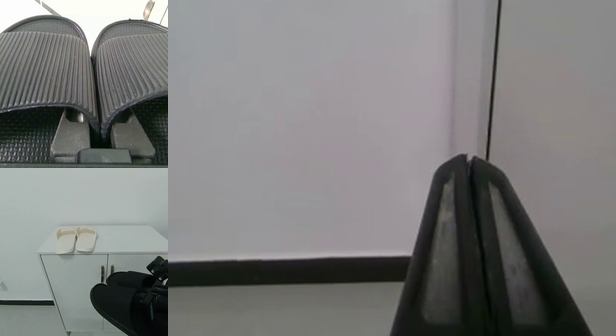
Measured from the camera, the spot at (580, 193) is 42.9 centimetres away.
Measured from the camera, the spot at (358, 292) is 83.3 centimetres away.
Measured from the camera, the spot at (607, 241) is 46.7 centimetres away.
Measured from the camera, the spot at (357, 234) is 78.8 centimetres away.
